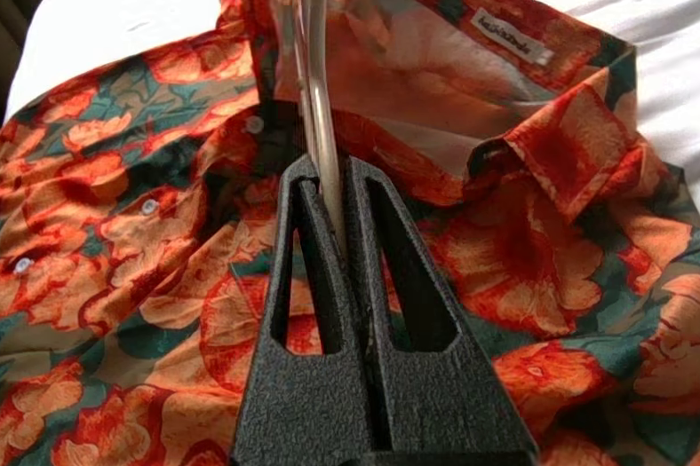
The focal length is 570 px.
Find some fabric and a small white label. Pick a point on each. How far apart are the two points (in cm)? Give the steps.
Fabric: at (128, 171), depth ~ 45.6 cm
Small white label: at (499, 29), depth ~ 38.1 cm
Offset across the image ~ 28.4 cm
Depth offset = 45.6 - 38.1 = 7.5 cm
Straight-line distance = sqrt(offset across the image**2 + depth offset**2) = sqrt(28.4**2 + 7.5**2) = 29.4 cm
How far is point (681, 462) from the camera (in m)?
0.239
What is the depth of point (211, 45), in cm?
56.9
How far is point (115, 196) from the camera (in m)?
0.456
